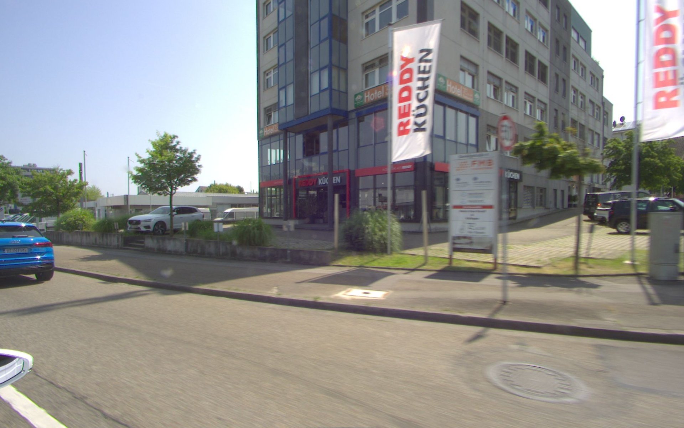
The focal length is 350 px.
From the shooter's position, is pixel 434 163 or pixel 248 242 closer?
pixel 248 242

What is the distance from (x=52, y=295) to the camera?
7.34 m

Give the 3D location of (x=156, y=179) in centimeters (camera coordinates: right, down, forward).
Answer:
(-802, -169, 1507)

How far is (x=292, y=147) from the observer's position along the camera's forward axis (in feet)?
91.8

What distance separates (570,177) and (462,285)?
12.5 feet

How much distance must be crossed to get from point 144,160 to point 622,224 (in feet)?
74.8

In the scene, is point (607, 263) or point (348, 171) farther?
point (348, 171)

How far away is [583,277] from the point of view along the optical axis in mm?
7668

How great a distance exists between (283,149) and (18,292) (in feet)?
65.4

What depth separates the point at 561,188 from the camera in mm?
32487

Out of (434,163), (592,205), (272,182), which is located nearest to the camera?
(434,163)

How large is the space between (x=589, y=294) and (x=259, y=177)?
2879 centimetres

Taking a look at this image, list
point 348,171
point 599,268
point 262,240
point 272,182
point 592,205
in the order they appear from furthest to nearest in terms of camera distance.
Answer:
point 272,182 > point 592,205 > point 348,171 > point 262,240 > point 599,268

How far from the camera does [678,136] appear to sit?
8547 mm

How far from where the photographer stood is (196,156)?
55.1 ft

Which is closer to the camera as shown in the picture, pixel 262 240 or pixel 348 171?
pixel 262 240

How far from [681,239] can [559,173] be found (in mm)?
2665

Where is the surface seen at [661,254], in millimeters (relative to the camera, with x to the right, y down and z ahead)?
(6673, 679, 7325)

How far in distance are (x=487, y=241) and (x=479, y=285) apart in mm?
2173

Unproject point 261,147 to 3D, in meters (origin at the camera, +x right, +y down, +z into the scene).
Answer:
(-7.34, -6.35, 31.69)

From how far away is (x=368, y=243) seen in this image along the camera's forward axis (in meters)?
11.9

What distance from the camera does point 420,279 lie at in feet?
25.9

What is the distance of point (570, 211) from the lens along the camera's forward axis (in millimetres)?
32075
